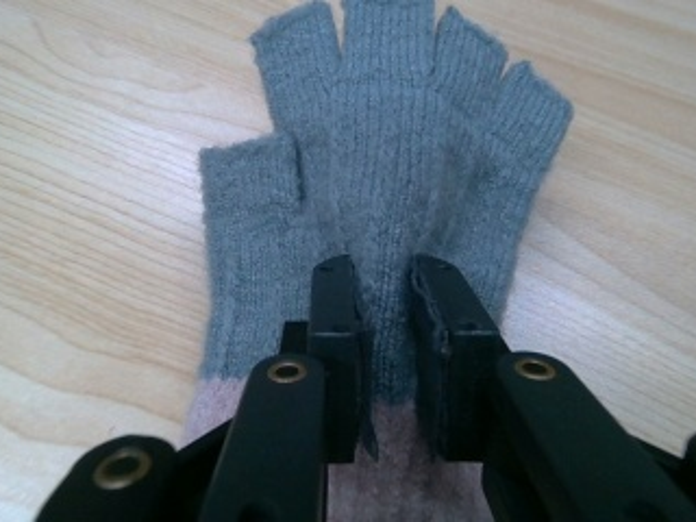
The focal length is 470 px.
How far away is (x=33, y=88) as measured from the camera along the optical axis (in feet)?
0.572

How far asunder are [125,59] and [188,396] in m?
0.131

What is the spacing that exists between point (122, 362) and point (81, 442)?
0.024m

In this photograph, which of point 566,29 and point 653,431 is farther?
point 566,29

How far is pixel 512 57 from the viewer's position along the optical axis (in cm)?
18.3

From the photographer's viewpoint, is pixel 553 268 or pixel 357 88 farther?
pixel 553 268

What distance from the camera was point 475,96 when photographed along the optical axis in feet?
0.329

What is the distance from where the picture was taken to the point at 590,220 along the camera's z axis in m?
0.159

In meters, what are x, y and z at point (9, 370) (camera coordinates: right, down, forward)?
(-0.100, 0.033, 0.138)

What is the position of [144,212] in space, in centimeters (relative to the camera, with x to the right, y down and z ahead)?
(-6.8, -1.6, 15.7)

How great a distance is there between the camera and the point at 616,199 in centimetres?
16.2

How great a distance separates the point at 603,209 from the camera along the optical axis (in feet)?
0.525

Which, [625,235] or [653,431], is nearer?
[653,431]

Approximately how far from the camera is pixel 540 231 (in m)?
0.157

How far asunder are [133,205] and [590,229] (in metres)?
0.153

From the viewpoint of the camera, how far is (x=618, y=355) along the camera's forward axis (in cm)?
14.3

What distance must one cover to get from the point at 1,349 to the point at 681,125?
241mm

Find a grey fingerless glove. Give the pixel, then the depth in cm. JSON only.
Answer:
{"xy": [392, 140], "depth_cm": 8.9}
